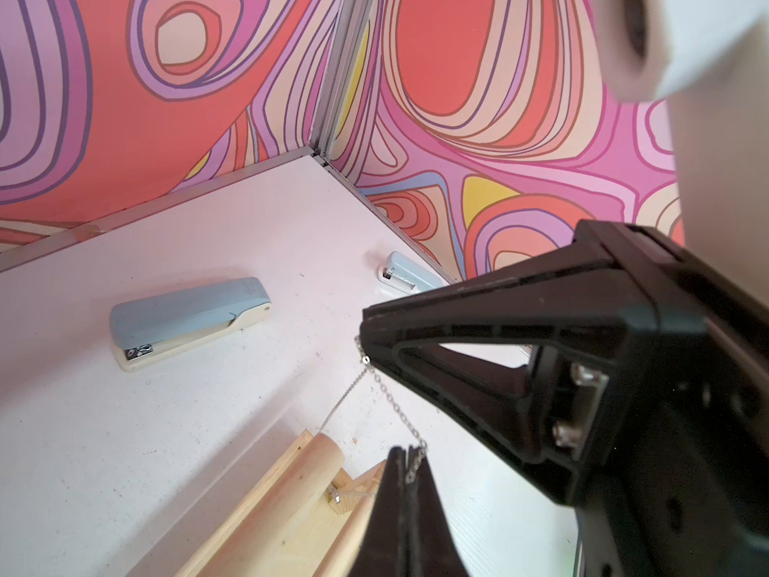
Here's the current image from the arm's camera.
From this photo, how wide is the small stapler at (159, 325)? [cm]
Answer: 6.3
